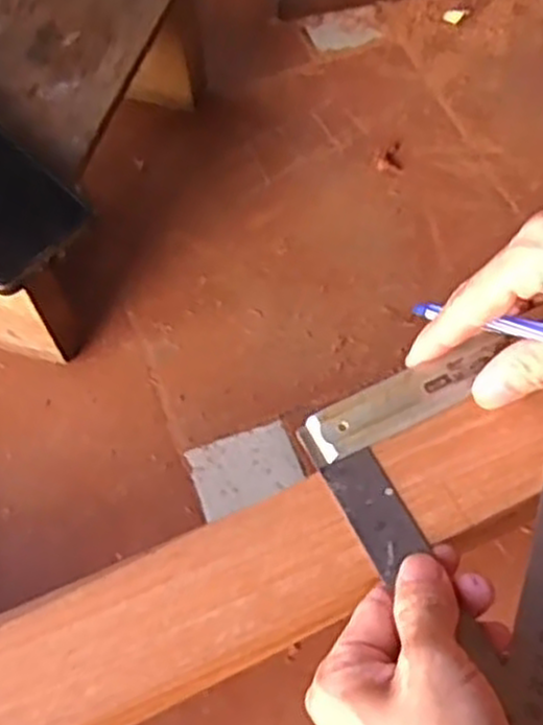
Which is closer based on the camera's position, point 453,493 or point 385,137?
point 453,493

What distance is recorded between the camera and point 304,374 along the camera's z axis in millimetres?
587

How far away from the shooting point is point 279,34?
75.7cm

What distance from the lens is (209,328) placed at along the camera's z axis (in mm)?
611

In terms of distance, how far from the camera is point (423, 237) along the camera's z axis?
64.2cm

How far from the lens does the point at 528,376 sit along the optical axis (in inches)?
14.73

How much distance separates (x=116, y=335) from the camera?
2.010ft

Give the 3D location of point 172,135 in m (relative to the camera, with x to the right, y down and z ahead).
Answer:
(-0.083, -0.189, 0.711)

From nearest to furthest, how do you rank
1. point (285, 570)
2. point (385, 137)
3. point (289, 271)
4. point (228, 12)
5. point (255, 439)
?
point (285, 570) < point (255, 439) < point (289, 271) < point (385, 137) < point (228, 12)

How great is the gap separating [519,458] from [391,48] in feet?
1.57

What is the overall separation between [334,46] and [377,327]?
29.0cm

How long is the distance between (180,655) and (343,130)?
49.0cm

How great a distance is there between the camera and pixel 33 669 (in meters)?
0.34

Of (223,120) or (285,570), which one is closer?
(285,570)

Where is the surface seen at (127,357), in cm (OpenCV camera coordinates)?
(-10.5, -0.3, 60.2)

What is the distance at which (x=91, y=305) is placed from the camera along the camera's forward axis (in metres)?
0.62

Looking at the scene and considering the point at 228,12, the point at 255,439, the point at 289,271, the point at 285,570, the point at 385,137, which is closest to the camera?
the point at 285,570

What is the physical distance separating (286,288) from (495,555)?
0.26 metres

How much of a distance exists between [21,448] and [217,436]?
13.8cm

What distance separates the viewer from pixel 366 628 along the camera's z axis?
336 mm

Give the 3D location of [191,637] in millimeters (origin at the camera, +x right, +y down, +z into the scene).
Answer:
(-34, 118, 343)

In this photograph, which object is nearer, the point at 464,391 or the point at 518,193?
the point at 464,391

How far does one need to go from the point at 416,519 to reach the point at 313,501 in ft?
0.15
